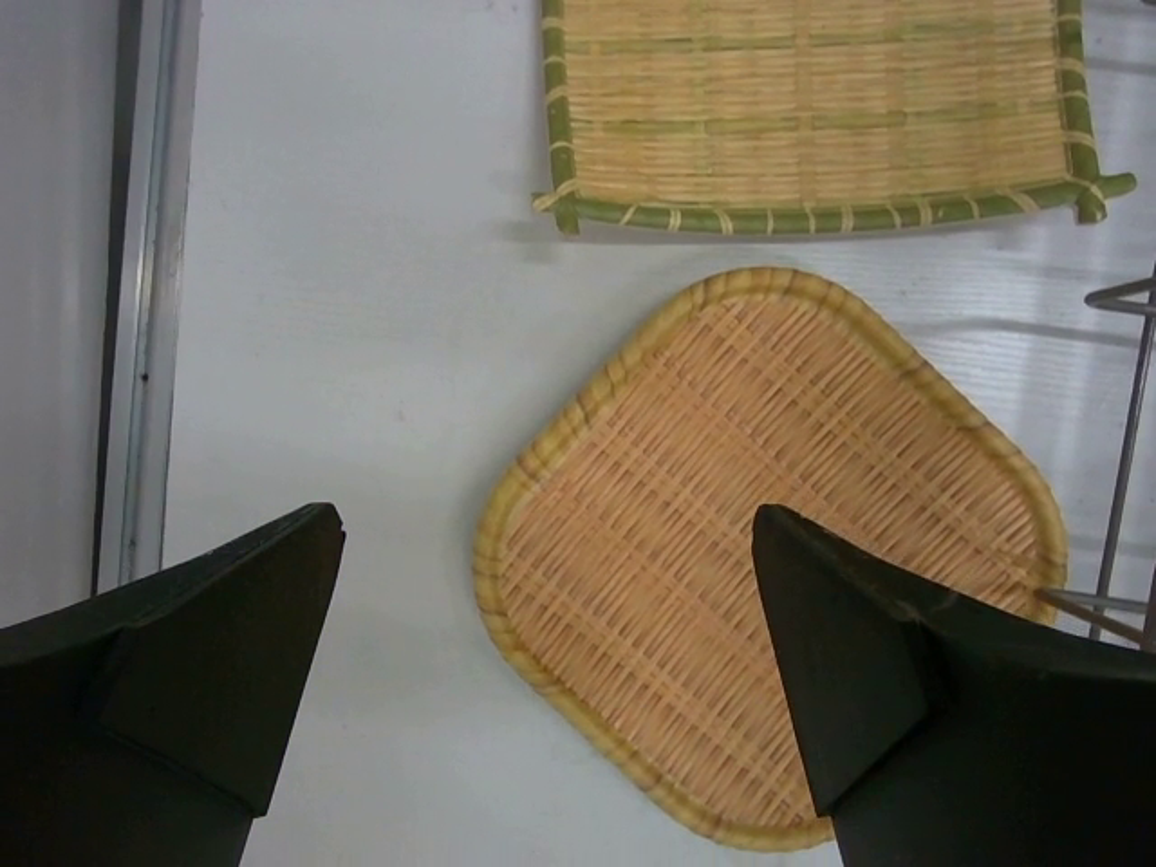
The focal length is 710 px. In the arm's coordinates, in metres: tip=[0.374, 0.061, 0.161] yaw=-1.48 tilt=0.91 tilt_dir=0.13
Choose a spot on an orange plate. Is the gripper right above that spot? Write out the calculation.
Orange plate: at (705, 560)
Going straight down, the gripper lands at: (582, 489)
Offset right in the picture ≈ 0.049 m
Offset up in the picture ≈ -0.031 m
Picture right, in the arm's axes = (cos(yaw), sin(yaw)) = (cos(-1.48), sin(-1.48)) = (0.091, -0.996)
Picture up, in the arm's axes = (-sin(yaw), cos(yaw)) = (0.996, 0.091)
Move = offset right × picture right + offset up × picture up = 0.049 × (0.091, -0.996) + (-0.031) × (0.996, 0.091) = (-0.026, -0.052) m
Target = tip + move = (0.374, 0.061) + (-0.026, -0.052) = (0.348, 0.009) m
Length of the move = √((-0.026)² + (-0.052)²) = 0.058 m
Lined up (within 0.02 m)? 0.058 ≥ 0.02, so no
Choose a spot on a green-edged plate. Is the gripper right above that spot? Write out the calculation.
Green-edged plate: at (813, 107)
Going straight down, the gripper lands at: (582, 489)
Offset right in the picture ≈ 0.093 m
Offset up in the picture ≈ 0.153 m
Picture right, in the arm's axes = (cos(yaw), sin(yaw)) = (cos(-1.48), sin(-1.48)) = (0.091, -0.996)
Picture up, in the arm's axes = (-sin(yaw), cos(yaw)) = (0.996, 0.091)
Move = offset right × picture right + offset up × picture up = 0.093 × (0.091, -0.996) + 0.153 × (0.996, 0.091) = (0.161, -0.079) m
Target = tip + move = (0.374, 0.061) + (0.161, -0.079) = (0.535, -0.018) m
Length of the move = √(0.161² + (-0.079)²) = 0.179 m
Lined up (within 0.02 m)? 0.179 ≥ 0.02, so no
